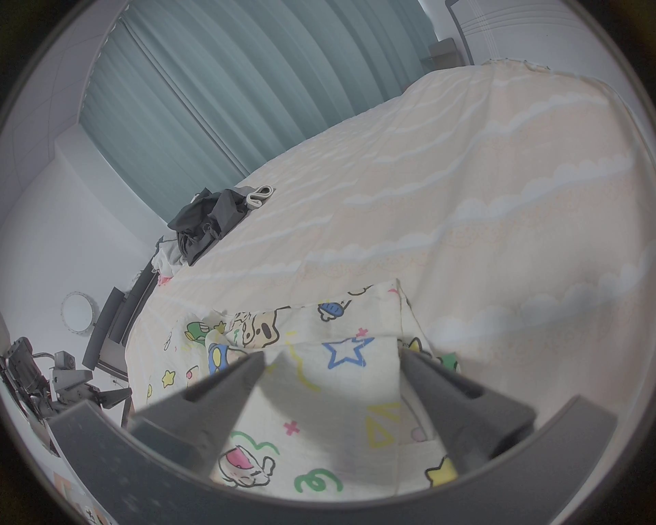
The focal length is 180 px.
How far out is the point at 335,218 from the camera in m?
0.216

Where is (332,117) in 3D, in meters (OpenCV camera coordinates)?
(0.034, -1.013, 1.026)

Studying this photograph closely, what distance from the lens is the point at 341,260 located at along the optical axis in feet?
0.561

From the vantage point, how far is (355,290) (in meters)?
0.137

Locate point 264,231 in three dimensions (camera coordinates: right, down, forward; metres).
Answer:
(-0.124, -0.062, 0.336)

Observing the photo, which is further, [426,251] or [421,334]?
[426,251]

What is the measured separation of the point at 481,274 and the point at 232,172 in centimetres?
180.4

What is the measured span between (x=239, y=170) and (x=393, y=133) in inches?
59.85

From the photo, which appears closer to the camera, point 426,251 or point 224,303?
point 426,251

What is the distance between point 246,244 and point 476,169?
37.7cm

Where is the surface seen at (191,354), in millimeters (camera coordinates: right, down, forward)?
(-140, 94, 141)

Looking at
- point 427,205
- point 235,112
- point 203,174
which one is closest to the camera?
point 427,205

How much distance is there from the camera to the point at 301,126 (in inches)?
42.93

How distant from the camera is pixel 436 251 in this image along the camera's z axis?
115 mm

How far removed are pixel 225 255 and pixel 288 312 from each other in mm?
324

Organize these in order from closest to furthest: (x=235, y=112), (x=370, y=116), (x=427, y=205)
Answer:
(x=427, y=205), (x=370, y=116), (x=235, y=112)

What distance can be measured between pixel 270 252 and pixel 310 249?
8.6 centimetres

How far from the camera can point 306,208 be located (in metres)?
0.295

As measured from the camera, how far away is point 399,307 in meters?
0.112

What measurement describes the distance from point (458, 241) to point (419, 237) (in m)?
0.033

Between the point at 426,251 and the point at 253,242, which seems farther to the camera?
the point at 253,242

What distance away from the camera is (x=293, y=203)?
34.2 centimetres

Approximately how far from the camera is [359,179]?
0.242 metres
